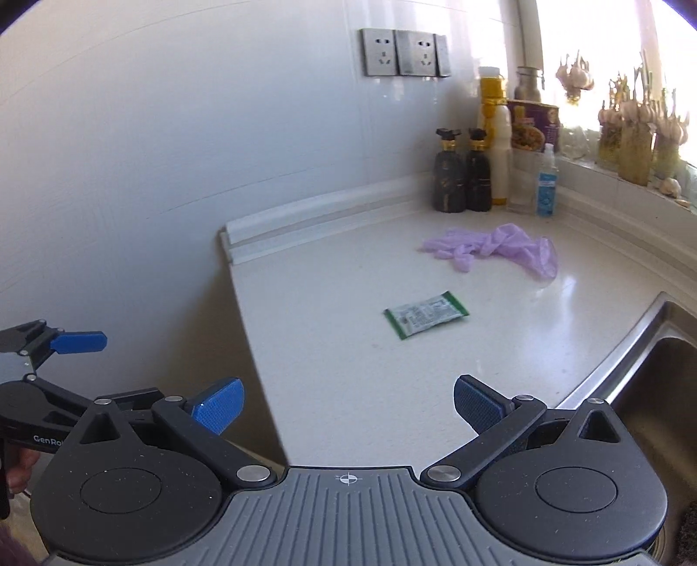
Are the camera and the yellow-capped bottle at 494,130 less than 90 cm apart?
yes
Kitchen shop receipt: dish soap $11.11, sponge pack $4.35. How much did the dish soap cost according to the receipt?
The dish soap cost $11.11.
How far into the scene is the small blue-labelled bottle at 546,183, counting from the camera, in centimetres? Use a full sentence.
The depth at the small blue-labelled bottle at 546,183 is 47.2 cm.
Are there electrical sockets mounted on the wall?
Yes, there are electrical sockets on the wall above the counter.
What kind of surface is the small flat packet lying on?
A white kitchen countertop
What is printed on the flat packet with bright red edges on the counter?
The flat packet's edges are green, not red, and its printing is too blurry to read.
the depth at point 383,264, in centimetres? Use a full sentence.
The estimated depth of point 383,264 from the camera is 42.2 cm.
